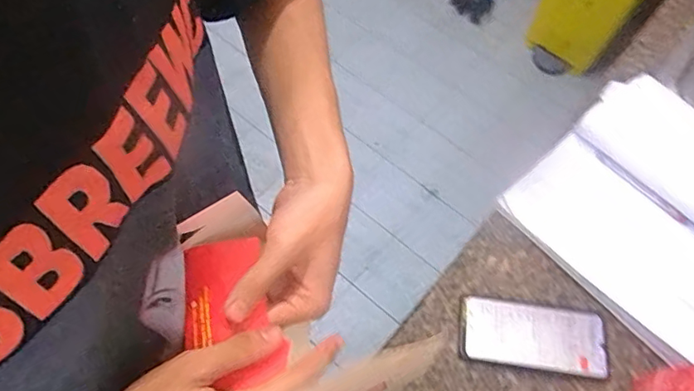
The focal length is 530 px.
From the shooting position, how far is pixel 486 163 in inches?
69.85

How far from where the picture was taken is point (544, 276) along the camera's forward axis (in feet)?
2.21

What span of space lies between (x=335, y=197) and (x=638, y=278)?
53.6 cm

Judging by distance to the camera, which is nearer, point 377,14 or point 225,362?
point 225,362

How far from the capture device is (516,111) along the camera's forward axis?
6.193 feet

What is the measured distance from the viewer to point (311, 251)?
37.2 centimetres

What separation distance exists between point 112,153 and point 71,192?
0.99 inches

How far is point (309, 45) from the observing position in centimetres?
44.3

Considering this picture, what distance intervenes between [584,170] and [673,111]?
0.603ft

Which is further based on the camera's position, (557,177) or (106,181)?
(557,177)

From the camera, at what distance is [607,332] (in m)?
0.64

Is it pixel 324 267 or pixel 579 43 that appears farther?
pixel 579 43

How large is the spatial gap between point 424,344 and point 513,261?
1.200 ft

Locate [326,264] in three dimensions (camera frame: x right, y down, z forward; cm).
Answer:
(-1.5, 4.9, 37.8)

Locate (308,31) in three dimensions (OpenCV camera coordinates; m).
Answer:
(-0.033, -0.139, 0.448)

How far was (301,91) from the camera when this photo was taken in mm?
423

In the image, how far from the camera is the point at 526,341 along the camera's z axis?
0.62 meters

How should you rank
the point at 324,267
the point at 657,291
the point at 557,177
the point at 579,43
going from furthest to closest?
the point at 579,43, the point at 557,177, the point at 657,291, the point at 324,267

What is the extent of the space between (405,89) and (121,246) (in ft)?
6.09

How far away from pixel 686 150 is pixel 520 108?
1.15 metres

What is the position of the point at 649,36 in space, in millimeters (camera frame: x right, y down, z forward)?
(502, -264, 886)

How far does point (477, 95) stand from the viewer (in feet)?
6.51

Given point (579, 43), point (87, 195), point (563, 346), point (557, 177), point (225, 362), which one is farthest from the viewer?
point (579, 43)
